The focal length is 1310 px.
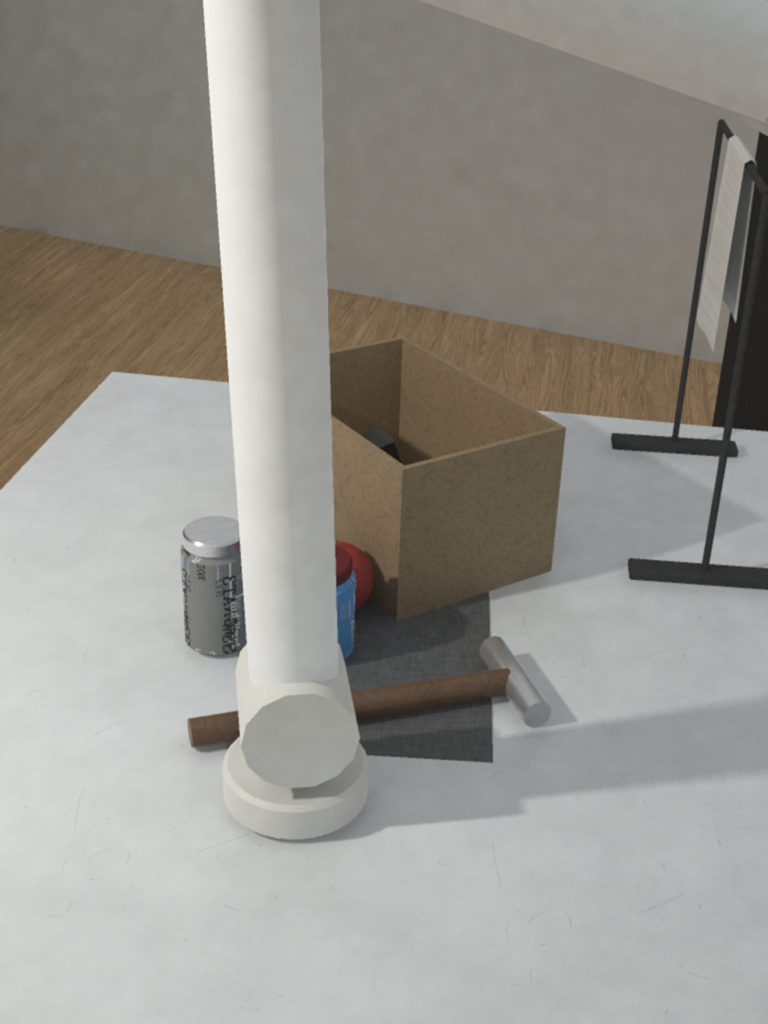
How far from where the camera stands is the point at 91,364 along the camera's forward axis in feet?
12.07

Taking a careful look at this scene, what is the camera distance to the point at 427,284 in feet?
13.64

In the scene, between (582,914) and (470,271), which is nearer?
(582,914)

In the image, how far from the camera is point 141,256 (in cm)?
458.0

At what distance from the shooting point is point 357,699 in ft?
3.79

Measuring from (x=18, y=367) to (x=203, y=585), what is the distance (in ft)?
8.60

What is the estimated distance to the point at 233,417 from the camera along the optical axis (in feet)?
2.98

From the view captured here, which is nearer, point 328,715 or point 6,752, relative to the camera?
point 328,715

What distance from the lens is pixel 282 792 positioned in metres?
1.03

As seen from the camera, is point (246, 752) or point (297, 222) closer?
point (297, 222)

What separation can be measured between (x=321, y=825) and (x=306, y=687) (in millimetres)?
123

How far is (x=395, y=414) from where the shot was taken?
1588mm

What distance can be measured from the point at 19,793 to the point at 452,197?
125.91 inches

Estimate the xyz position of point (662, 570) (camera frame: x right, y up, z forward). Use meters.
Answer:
(0.298, -0.063, 1.399)

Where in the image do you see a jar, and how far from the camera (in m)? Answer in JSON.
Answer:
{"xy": [213, 586], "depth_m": 1.209}

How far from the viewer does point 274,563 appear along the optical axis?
3.073 feet

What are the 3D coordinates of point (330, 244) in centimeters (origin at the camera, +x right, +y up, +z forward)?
(-17.4, 87.2, 425.9)

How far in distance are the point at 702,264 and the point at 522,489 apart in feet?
1.45
